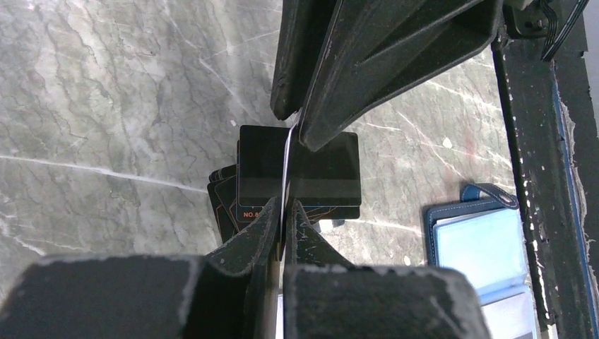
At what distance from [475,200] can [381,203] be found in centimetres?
9.2

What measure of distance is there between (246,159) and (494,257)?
0.223 metres

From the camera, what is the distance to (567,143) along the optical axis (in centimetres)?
30.6

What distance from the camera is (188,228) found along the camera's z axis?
193mm

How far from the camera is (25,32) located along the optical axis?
17.1 cm

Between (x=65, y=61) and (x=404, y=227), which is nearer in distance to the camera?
(x=65, y=61)

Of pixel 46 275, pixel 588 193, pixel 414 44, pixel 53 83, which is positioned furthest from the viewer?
pixel 588 193

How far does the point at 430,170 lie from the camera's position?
10.06 inches

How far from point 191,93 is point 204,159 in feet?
0.144

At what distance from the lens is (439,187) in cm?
25.8

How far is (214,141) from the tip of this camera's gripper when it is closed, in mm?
80

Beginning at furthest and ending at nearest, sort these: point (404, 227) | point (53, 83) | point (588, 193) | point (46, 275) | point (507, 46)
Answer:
point (588, 193)
point (507, 46)
point (404, 227)
point (53, 83)
point (46, 275)

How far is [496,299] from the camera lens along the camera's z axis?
258 mm

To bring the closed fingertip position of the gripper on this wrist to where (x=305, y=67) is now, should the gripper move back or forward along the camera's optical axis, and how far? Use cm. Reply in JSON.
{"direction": "back", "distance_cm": 2.7}

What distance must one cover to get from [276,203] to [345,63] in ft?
0.218

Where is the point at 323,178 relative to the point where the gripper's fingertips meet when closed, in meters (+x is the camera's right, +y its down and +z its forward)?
(0.023, -0.013, 0.061)

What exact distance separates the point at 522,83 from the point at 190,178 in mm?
317

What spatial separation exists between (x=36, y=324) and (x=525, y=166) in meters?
0.359

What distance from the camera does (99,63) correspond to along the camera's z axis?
0.182m

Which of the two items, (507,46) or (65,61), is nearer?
(65,61)

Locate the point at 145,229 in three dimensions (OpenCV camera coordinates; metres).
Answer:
(-0.094, 0.036, 0.185)

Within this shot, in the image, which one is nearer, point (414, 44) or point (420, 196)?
point (414, 44)

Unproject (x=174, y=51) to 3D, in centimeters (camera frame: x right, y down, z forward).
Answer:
(-8.0, -7.8, 19.6)

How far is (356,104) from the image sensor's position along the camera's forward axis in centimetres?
11.7

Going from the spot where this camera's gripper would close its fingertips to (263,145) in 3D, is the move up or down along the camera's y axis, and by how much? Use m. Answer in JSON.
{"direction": "up", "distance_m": 0.035}

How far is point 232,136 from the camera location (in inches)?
8.06

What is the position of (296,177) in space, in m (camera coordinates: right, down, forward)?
(-0.002, 0.004, 0.204)
